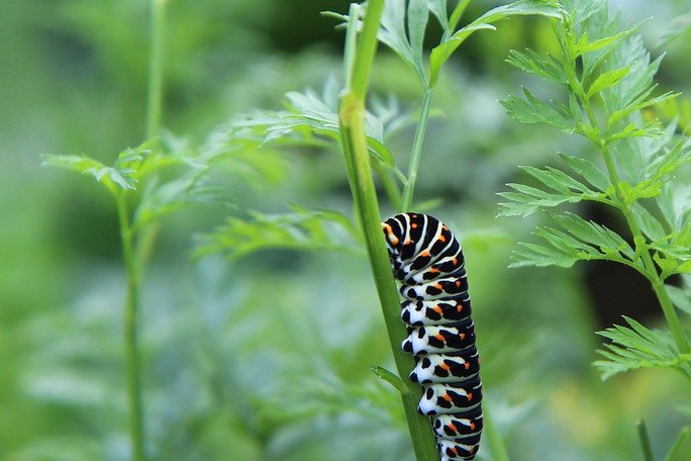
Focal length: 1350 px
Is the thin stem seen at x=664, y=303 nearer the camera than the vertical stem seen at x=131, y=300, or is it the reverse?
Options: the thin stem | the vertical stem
the thin stem
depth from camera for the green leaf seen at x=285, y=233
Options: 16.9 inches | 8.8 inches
8.8 inches
